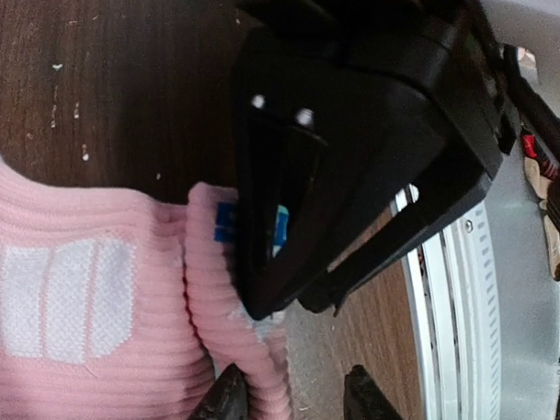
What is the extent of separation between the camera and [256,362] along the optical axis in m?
0.09

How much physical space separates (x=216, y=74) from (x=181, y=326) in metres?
0.10

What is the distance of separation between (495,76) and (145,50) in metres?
0.12

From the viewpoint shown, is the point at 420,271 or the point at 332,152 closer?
the point at 332,152

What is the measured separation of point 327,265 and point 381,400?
0.04 meters

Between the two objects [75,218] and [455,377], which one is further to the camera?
[455,377]

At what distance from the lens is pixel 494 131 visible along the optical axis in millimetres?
70

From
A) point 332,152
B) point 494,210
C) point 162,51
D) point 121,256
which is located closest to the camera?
point 332,152

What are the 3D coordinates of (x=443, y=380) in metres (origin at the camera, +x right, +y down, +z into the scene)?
(0.115, 0.120, 0.174)

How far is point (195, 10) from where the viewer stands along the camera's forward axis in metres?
0.12

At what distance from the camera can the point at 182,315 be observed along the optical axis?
0.303 feet

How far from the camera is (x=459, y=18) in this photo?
0.04m

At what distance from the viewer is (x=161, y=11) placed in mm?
114

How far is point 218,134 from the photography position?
12.0 cm

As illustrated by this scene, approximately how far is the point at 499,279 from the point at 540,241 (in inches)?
8.27

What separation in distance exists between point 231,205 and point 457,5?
8.3 centimetres

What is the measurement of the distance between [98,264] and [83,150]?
41 mm

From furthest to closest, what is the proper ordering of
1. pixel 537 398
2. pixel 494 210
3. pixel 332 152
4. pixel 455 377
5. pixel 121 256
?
pixel 537 398, pixel 494 210, pixel 455 377, pixel 121 256, pixel 332 152

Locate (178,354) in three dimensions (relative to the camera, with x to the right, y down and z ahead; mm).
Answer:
(-33, 47, 90)

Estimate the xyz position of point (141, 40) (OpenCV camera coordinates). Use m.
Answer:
(-0.058, -0.071, 0.108)

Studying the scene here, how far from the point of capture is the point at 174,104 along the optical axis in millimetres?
112

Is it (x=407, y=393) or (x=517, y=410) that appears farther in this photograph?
(x=517, y=410)

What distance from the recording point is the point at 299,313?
0.13 m
